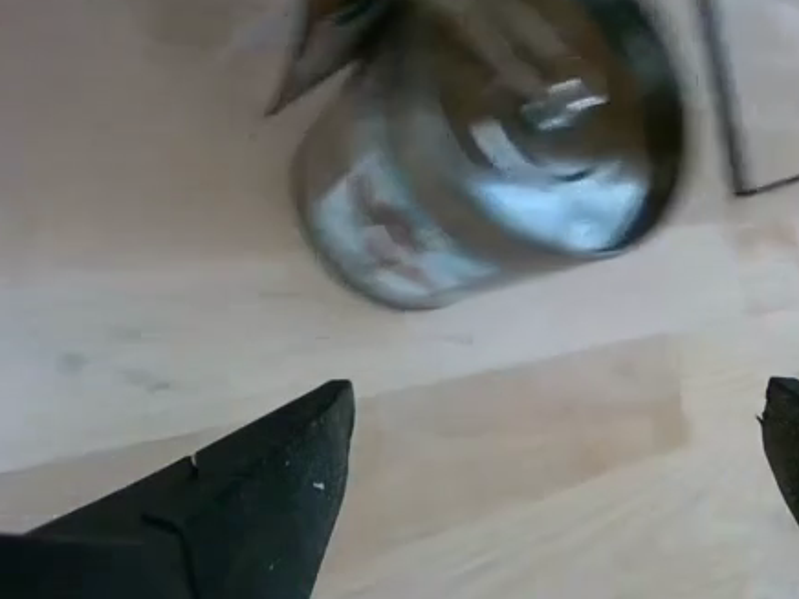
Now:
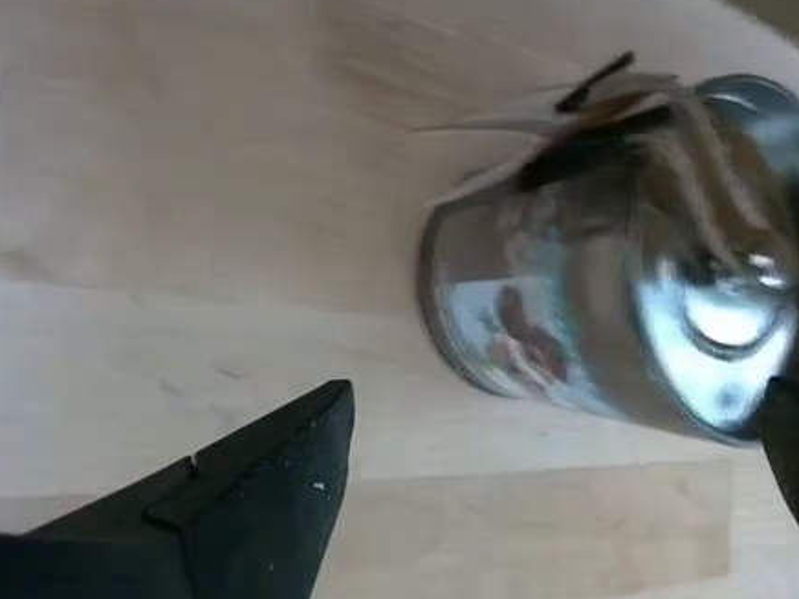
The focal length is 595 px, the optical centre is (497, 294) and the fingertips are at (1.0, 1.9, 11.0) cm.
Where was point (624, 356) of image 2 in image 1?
[460, 196]
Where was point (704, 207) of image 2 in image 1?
[499, 46]
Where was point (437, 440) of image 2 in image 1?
[360, 363]
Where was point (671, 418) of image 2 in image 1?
[540, 256]
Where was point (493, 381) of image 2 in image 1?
[387, 286]
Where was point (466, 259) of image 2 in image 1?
[320, 170]
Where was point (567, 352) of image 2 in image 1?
[413, 216]
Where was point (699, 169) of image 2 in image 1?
[481, 6]
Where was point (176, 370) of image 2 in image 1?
[82, 344]
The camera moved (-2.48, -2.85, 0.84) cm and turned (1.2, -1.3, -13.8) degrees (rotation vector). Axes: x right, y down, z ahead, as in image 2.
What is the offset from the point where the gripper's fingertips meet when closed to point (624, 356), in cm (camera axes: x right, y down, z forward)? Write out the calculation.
Same point in image 1: (460, 196)
Lens distortion: small
Without the rotation = (460, 196) rotated by (-1.2, 1.3, 13.8) degrees = (496, 204)
Disparity in y = 204 - 356 = -152 px
Pixels from centre = 204 - 294 = -90 px
Depth = (focal length · move down - pixels from centre · move ahead) / disparity = (595 · (-2.85) - (-90) · 0.84) / (-152) = (-1695.75 - (-75.6)) / (-152) = -1620.15 / (-152) = 10.7 cm
Right of the camera = (x - centre x) · depth / focal length = (624 - 497) · 10.7 / 595 = 2.3 cm
Down from the camera = (y - centre y) · depth / focal length = (356 - 294) · 10.7 / 595 = 1.1 cm
Offset = (right, down, depth) - fingertips = (2.3, 1.1, 10.7) - (1.0, 1.9, 11.0) = (1.3, -0.8, -0.3) cm
If I closed now, would that point be between the fingertips? yes
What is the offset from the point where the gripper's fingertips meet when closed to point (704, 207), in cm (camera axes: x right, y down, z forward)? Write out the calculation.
Same point in image 1: (499, 46)
Lens distortion: small
Without the rotation = (499, 46) rotated by (-1.2, 1.3, 13.8) degrees = (570, 69)
Disparity in y = 69 - 207 = -138 px
Pixels from centre = 69 - 294 = -225 px
Depth = (focal length · move down - pixels from centre · move ahead) / disparity = (595 · (-2.85) - (-225) · 0.84) / (-138) = (-1695.75 - (-189)) / (-138) = -1506.75 / (-138) = 10.9 cm
Right of the camera = (x - centre x) · depth / focal length = (704 - 497) · 10.9 / 595 = 3.8 cm
Down from the camera = (y - centre y) · depth / focal length = (207 - 294) · 10.9 / 595 = -1.6 cm
Offset = (right, down, depth) - fingertips = (3.8, -1.6, 10.9) - (1.0, 1.9, 11.0) = (2.8, -3.5, -0.1) cm
If I closed now, would that point be between the fingertips? no
